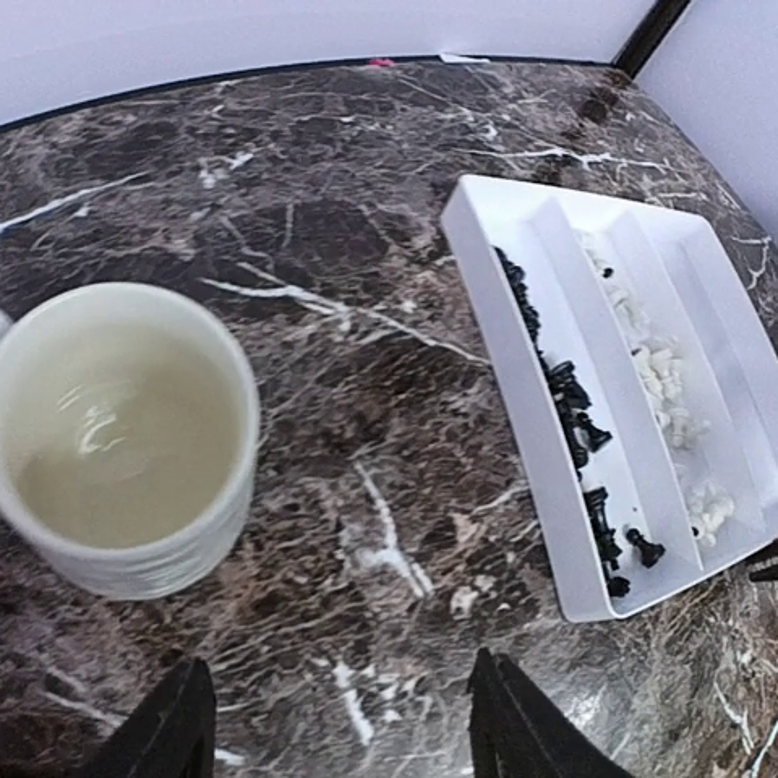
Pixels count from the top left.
<question>The white compartmented tray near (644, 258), left of the hand or right of it?
A: right
B: left</question>
<answer>A</answer>
<question>distance gripper fingertips→the cream mug?
A: 29.5 centimetres
B: 16.7 centimetres</question>
<answer>B</answer>
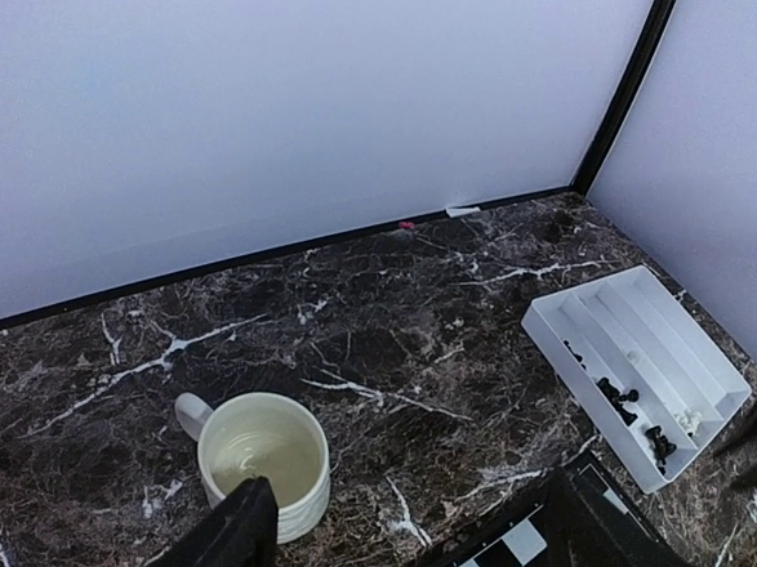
<question>The cream mug, left of the hand or right of it?
A: left
B: right</question>
<answer>A</answer>
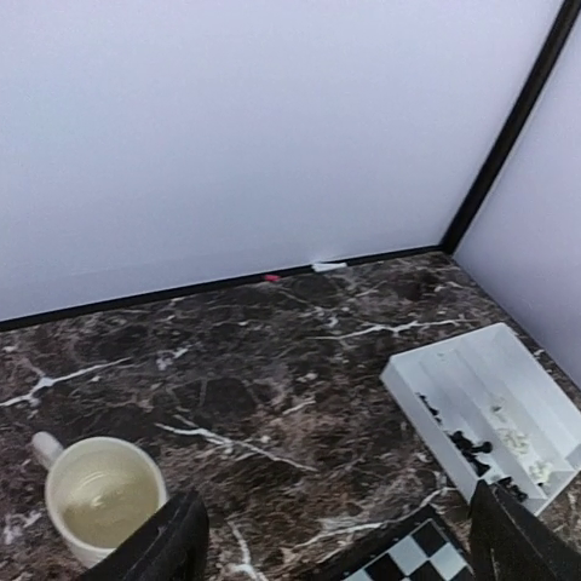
<question>The cup, left of the hand or right of it?
A: left
B: right</question>
<answer>A</answer>
